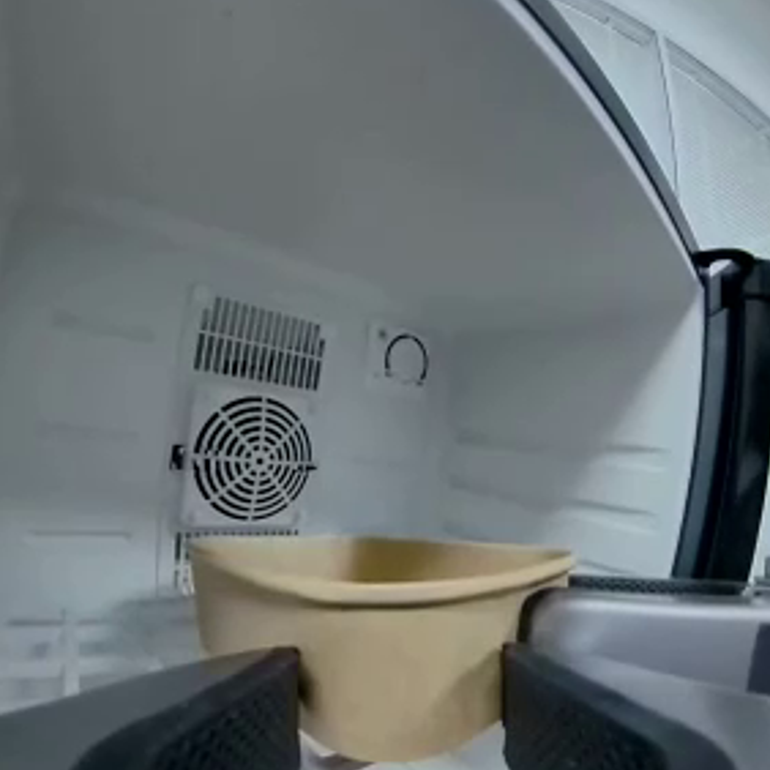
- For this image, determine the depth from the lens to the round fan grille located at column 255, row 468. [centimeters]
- around 25.2 cm
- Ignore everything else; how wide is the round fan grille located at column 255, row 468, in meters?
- around 0.081 m
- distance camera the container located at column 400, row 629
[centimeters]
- around 8.6 cm
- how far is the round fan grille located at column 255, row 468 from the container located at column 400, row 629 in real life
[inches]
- around 7.5 in
